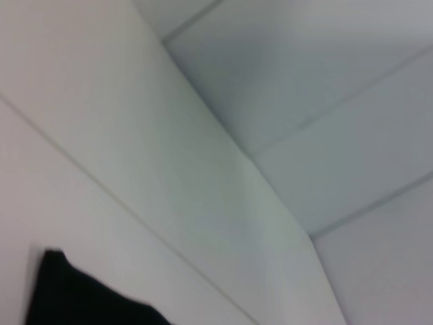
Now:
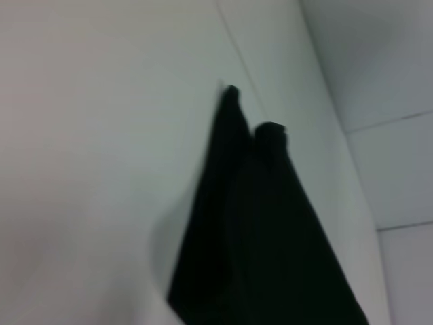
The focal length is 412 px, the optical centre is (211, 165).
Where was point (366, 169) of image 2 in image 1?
[280, 184]
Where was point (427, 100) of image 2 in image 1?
[312, 106]
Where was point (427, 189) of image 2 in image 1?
[341, 185]
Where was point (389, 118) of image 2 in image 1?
[284, 132]
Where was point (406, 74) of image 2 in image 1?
[285, 88]
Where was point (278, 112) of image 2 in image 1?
[150, 194]
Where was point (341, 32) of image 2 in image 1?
[211, 65]
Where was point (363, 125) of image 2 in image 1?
[263, 145]
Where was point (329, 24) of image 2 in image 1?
[197, 61]
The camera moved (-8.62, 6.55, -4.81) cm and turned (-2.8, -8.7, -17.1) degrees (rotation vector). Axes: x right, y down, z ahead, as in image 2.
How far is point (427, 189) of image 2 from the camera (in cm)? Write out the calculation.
Same point in image 1: (341, 185)
Lens distortion: small
Corrected for the turn = (341, 185) rotated by (2.8, 8.7, 17.1) degrees = (403, 215)
Shift in y = 215 − 189 = 26 px
Pixels from centre = 215 − 165 = 50 px
Depth = (focal length × move down − pixels from centre × move ahead) ÷ shift = (412 × 6.55 − 50 × (-4.81)) ÷ 26 = (2698.6 − (-240.5)) ÷ 26 = 2939.1 ÷ 26 = 113.0 cm
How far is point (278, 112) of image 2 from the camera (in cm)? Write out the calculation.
Same point in image 1: (150, 194)
Lens distortion: small
Corrected for the turn = (150, 194) rotated by (2.8, 8.7, 17.1) degrees = (209, 164)
Shift in x = 209 − 278 = -69 px
Pixels from centre = 209 − 211 = -2 px
Depth = (focal length × move right − pixels from centre × move ahead) ÷ shift = (412 × (-8.62) − (-2) × (-4.81)) ÷ (-69) = (-3551.44 − 9.62) ÷ (-69) = -3561.06 ÷ (-69) = 51.6 cm
